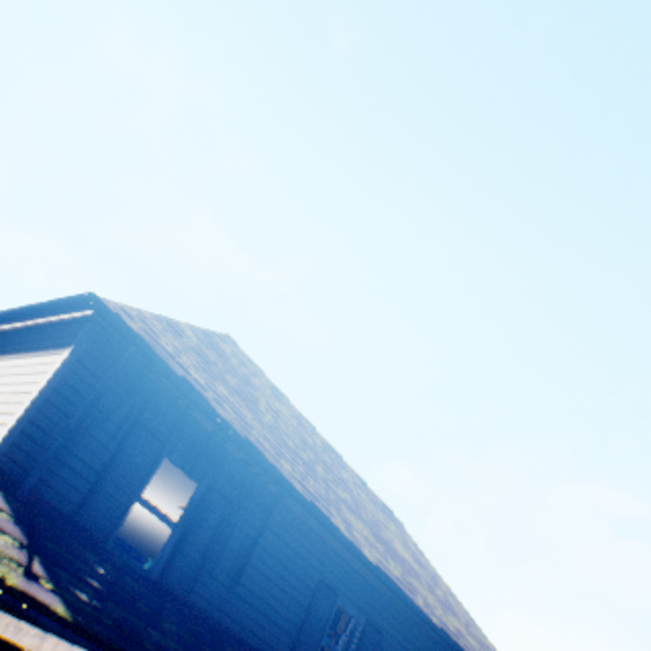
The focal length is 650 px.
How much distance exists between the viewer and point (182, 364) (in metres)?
10.6

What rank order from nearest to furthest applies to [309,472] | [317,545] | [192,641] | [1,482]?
1. [1,482]
2. [192,641]
3. [317,545]
4. [309,472]

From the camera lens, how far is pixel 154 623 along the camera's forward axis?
8.88m

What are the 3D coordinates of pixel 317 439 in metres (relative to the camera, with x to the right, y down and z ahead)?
(-0.27, 3.27, 18.89)

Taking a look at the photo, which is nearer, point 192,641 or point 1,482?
point 1,482

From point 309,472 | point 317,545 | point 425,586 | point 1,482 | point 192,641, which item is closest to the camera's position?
point 1,482

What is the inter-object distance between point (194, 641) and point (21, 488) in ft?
11.0

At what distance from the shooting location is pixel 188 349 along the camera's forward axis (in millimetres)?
11814

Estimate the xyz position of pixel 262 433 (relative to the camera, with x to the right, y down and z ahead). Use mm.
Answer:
(-1208, 2029, 12358)

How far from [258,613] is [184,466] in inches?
117

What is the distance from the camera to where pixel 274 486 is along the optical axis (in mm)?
11486

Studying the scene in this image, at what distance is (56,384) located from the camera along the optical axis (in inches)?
344

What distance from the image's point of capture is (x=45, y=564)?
303 inches

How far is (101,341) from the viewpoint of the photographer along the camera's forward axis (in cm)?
929

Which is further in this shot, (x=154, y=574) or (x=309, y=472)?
(x=309, y=472)

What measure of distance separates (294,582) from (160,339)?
5022 millimetres

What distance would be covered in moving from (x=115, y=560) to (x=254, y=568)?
9.12ft

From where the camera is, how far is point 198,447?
1047 cm

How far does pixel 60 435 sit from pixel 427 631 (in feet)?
32.3

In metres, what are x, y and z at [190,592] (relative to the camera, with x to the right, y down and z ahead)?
(-2.06, 4.05, 10.12)

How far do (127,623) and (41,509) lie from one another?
5.85 ft

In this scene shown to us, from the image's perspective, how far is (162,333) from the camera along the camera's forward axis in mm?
10843
